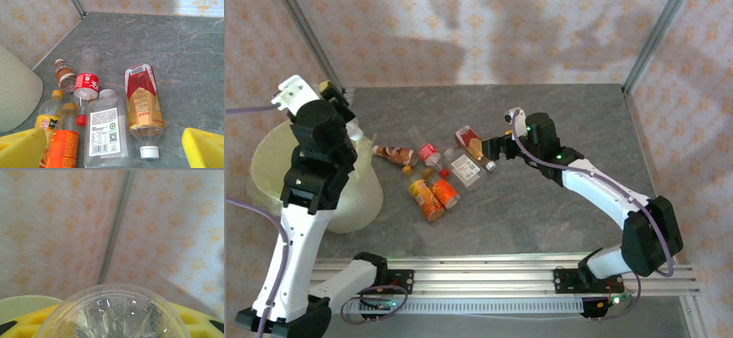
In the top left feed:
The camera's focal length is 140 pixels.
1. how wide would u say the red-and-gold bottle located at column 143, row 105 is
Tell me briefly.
Close to 6.1cm.
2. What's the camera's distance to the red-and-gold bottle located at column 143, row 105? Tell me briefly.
Close to 24.8cm.
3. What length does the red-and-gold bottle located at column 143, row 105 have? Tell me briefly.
Looks like 17.9cm.
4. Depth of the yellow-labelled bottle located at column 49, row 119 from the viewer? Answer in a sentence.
That's 32.2cm.
